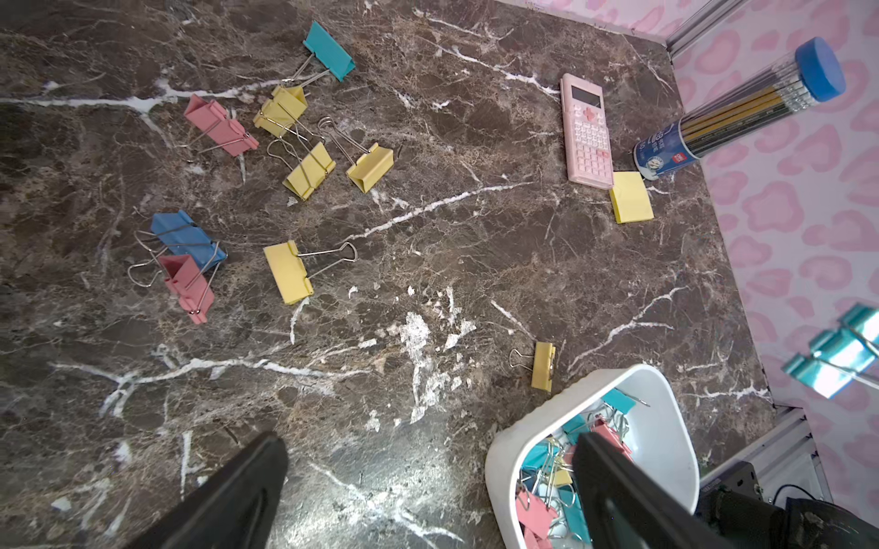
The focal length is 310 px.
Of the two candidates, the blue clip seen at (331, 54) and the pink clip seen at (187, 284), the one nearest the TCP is the pink clip.
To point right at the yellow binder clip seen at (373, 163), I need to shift 5.9cm to the left and 3.8cm up.
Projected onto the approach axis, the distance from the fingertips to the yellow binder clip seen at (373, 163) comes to 27.8cm.
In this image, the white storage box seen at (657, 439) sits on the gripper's right.
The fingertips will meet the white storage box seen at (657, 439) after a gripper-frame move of 28.2cm to the right, 25.5cm down and 19.0cm forward.
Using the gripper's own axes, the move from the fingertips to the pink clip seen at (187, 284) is 17.9cm to the left, 2.2cm down and 13.8cm forward.
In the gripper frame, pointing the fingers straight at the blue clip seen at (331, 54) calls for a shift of 10.6cm to the left and 13.6cm up.
